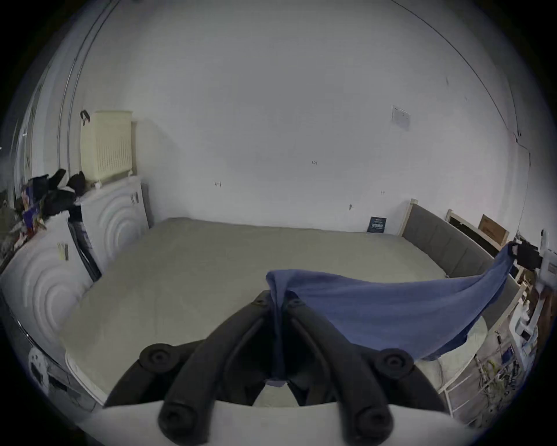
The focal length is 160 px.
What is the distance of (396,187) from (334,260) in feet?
2.821

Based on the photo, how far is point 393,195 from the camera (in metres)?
1.130

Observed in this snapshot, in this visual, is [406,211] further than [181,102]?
Yes

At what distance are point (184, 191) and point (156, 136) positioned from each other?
0.485m

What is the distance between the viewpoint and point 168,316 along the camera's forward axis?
0.424 m

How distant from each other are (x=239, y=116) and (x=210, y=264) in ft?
2.889

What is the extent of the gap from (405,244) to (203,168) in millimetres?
1599

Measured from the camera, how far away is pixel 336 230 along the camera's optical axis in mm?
1244

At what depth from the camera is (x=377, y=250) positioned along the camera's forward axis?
968 mm

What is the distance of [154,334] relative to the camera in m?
0.348

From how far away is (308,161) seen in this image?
3.341 ft

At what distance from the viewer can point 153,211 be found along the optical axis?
43.60 inches

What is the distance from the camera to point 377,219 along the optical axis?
121.5cm

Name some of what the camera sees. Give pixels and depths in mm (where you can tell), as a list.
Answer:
- blue shirt [377,311]
- olive-green bed [210,264]: 704 mm

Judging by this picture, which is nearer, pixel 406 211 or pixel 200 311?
pixel 200 311

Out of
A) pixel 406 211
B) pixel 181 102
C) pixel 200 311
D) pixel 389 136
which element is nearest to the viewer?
pixel 200 311

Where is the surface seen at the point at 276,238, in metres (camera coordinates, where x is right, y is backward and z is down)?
(-0.015, -1.004, 0.088)

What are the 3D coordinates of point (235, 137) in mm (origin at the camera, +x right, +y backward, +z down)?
(-278, -934, -552)
